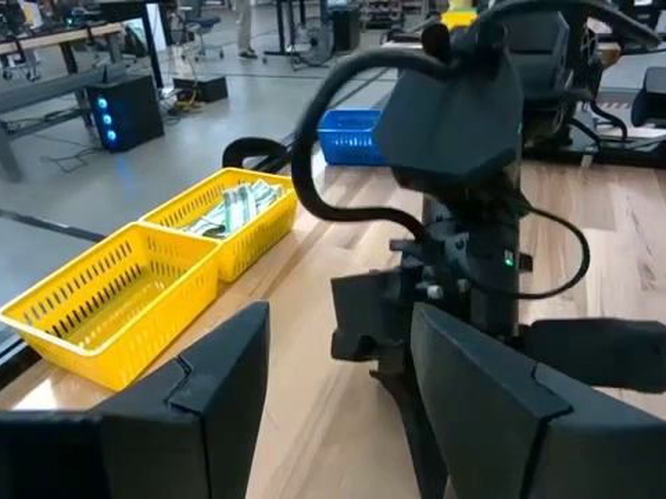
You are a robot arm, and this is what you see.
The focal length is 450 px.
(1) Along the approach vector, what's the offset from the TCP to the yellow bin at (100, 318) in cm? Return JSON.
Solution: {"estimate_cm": 27.1}
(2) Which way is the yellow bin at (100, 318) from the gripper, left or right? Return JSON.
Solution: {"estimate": "left"}
